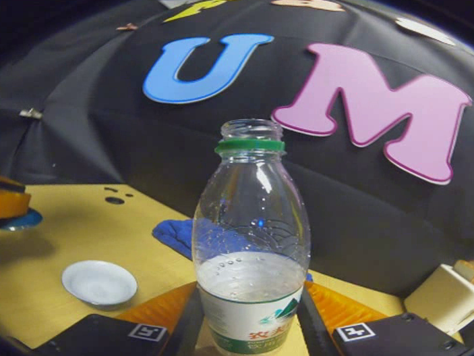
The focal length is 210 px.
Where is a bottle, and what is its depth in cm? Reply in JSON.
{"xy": [251, 223], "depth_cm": 9.7}
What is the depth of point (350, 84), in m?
0.355
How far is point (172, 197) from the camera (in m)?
0.558
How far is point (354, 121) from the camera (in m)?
0.382
